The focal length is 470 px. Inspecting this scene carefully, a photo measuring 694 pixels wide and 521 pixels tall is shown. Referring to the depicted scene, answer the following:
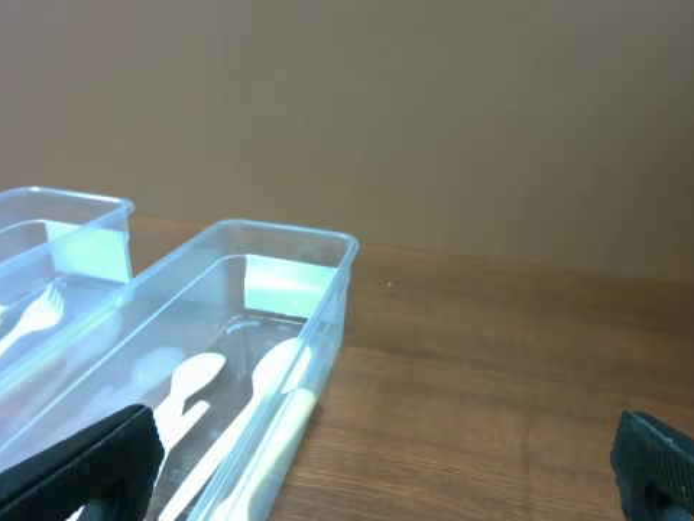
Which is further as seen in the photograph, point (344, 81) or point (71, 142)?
point (71, 142)

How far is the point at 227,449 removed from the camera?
0.32m

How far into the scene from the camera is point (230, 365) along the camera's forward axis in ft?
1.32

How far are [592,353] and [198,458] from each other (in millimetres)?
355

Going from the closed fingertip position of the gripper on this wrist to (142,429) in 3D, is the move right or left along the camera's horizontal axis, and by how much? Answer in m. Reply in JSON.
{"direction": "left", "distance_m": 0.047}

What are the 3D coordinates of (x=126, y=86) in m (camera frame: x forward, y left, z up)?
(0.620, 0.280, 0.223)

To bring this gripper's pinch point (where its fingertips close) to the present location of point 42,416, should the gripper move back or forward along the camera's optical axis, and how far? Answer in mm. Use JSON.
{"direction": "forward", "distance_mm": 183}

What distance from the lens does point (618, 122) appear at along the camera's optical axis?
1.664 feet

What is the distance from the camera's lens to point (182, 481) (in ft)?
0.98

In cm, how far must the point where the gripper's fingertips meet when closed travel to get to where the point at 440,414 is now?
28.3

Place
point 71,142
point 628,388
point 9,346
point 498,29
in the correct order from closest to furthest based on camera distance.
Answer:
point 628,388 < point 9,346 < point 498,29 < point 71,142

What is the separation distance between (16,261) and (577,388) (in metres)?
0.45

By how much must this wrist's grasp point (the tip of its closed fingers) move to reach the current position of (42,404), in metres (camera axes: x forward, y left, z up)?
(0.180, 0.177, -0.046)

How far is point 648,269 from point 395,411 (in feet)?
1.39

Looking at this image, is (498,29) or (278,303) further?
(498,29)

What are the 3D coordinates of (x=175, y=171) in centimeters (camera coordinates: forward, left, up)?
(66.0, 23.2, 12.1)

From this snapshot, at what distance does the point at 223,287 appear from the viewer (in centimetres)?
44.4

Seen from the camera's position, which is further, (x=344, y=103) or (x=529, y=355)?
(x=344, y=103)

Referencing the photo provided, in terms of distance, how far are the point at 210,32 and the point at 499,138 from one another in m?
0.36

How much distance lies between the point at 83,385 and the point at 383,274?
1.118ft

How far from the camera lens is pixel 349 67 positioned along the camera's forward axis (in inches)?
21.58

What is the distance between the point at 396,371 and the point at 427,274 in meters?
0.19

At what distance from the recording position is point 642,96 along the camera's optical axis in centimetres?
49.1

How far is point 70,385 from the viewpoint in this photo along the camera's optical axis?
29.0cm

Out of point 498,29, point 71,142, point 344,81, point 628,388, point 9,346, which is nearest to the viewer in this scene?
point 628,388

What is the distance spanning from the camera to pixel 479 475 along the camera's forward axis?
307 millimetres

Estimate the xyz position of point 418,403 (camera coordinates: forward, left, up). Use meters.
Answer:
(0.368, -0.057, -0.113)
